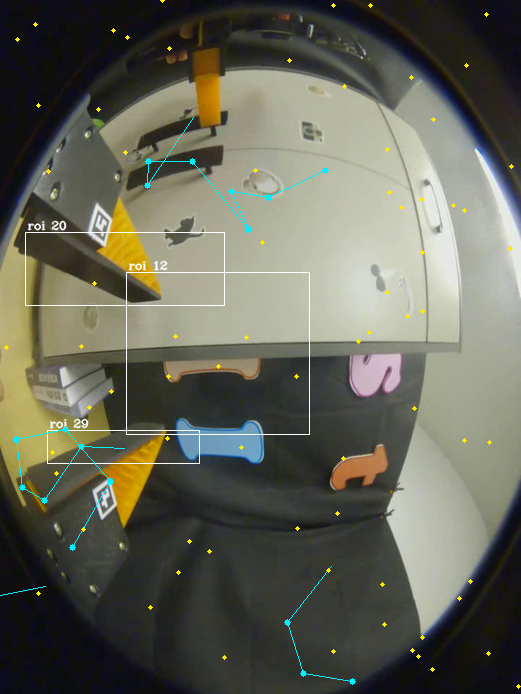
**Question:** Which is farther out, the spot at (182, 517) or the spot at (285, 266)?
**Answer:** The spot at (182, 517).

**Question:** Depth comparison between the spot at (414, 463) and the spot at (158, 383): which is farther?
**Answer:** The spot at (414, 463).

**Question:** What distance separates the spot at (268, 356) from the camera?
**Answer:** 9.8 inches.

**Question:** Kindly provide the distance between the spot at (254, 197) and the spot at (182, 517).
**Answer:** 36.6 inches.

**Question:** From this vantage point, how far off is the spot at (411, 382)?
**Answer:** 25.5 inches.

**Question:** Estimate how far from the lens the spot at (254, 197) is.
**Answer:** 8.6 inches.

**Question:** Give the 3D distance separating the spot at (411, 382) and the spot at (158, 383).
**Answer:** 36.8 inches.

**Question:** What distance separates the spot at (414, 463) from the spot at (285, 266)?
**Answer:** 82.4 inches.

